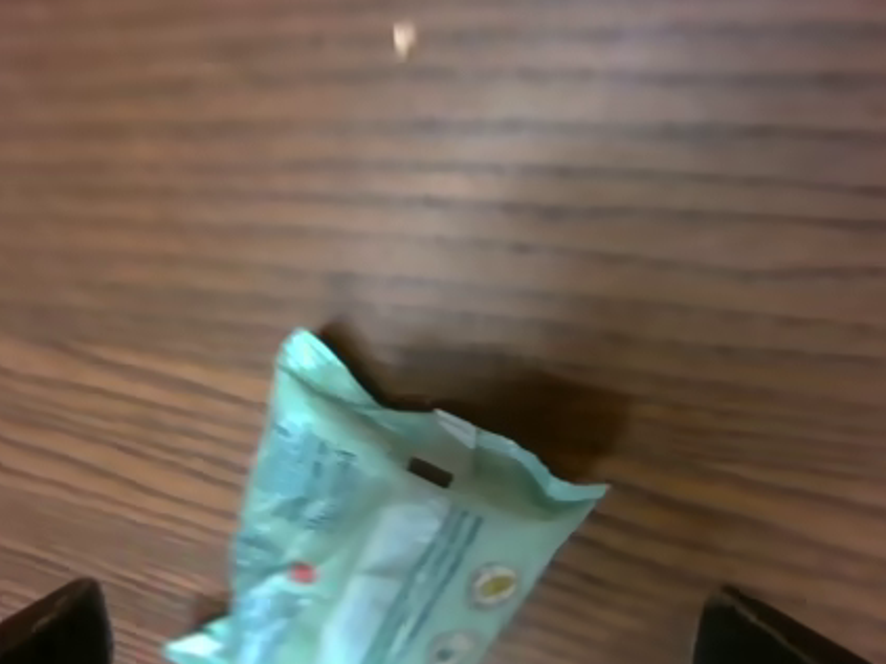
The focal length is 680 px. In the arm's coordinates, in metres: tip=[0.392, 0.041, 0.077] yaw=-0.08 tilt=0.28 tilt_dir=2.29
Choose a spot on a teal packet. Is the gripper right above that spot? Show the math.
Teal packet: pixel (411, 518)
Spot straight below the gripper: (436, 507)
Offset right in the image ≈ -0.005 m
Offset up in the image ≈ -0.002 m
Image right, in the arm's axes = (cos(yaw), sin(yaw)) = (cos(-0.08), sin(-0.08)) = (0.997, -0.080)
Image up, in the arm's axes = (-sin(yaw), cos(yaw)) = (0.080, 0.997)
Move = offset right × image right + offset up × image up = -0.005 × (0.997, -0.080) + (-0.002) × (0.080, 0.997) = (-0.005, -0.002) m
Goal = tip + move = (0.392, 0.041) + (-0.005, -0.002) = (0.387, 0.039) m
Length of the move = √((-0.005)² + (-0.002)²) = 0.005 m
Lined up (within 0.02 m)? 0.005 < 0.02, so yes
